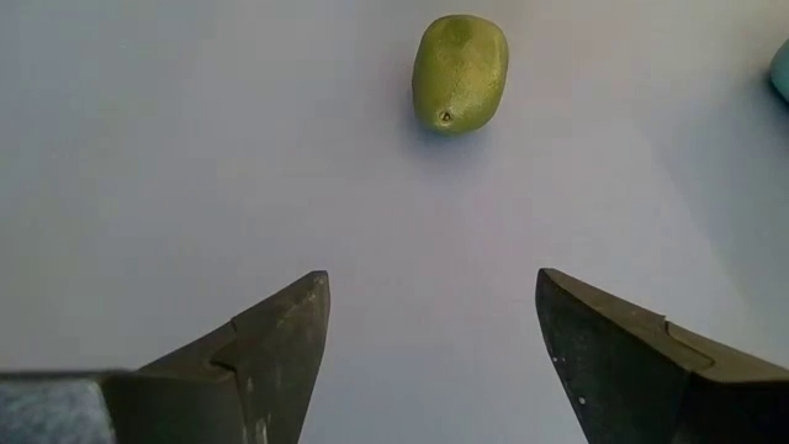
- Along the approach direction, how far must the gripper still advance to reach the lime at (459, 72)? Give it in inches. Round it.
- Roughly 5 in
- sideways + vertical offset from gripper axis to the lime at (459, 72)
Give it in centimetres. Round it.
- Right 2 cm and up 6 cm
